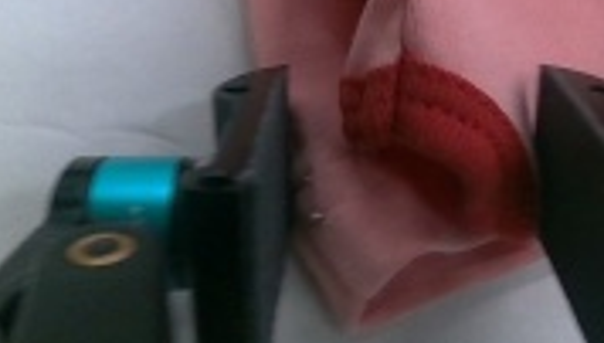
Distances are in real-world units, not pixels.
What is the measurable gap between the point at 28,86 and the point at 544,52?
8.2 cm

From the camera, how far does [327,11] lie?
0.106 metres

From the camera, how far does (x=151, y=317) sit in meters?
0.062

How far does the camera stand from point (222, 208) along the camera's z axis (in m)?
0.073

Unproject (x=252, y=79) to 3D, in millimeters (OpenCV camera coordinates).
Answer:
(-6, -12, 94)

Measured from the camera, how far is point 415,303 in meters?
0.097

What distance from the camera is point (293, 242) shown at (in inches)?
3.75

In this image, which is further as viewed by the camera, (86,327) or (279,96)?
(279,96)

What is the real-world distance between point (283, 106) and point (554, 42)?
0.056m

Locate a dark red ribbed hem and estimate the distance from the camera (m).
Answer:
(436, 137), 0.095 m

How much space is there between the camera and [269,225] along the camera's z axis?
0.082 metres

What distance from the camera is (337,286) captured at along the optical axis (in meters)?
0.095

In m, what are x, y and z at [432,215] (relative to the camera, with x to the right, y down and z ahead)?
(0.017, 0.006, 0.096)

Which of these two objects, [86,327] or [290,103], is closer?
[86,327]

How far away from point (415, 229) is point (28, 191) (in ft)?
0.172

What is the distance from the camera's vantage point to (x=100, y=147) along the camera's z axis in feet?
0.353
